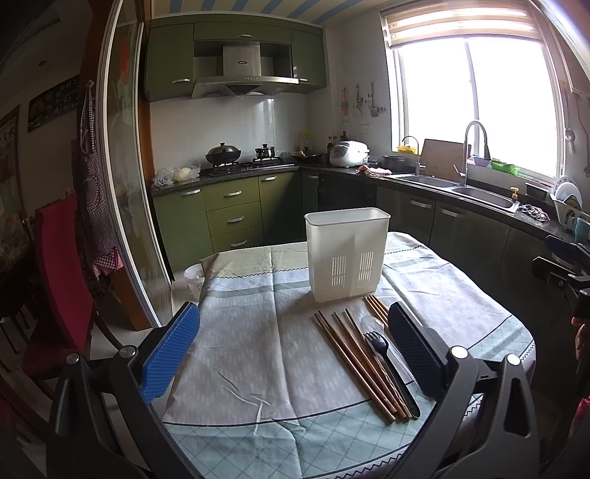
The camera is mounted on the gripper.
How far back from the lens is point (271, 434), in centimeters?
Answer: 19.1 centimeters.
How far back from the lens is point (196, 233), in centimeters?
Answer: 174.2 centimeters.
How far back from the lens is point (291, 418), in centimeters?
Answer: 21.3 centimeters.
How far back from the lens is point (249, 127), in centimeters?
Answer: 214.5 centimeters.
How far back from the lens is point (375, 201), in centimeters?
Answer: 130.1 centimeters.
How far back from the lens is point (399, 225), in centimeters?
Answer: 118.4 centimeters.
